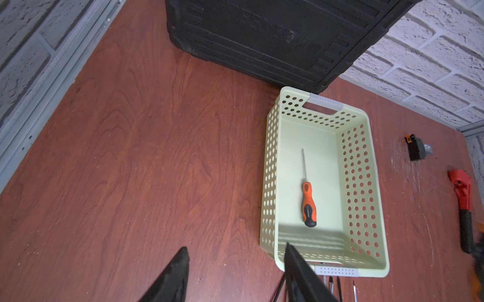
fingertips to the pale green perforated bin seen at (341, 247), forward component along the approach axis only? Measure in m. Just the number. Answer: 0.173
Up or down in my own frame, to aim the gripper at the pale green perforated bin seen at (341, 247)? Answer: down
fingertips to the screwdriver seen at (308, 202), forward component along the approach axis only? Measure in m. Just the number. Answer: 0.203
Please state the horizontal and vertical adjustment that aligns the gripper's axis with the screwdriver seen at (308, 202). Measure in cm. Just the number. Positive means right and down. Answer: 14.4, 14.6
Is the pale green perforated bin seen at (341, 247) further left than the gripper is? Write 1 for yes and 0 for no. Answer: 0
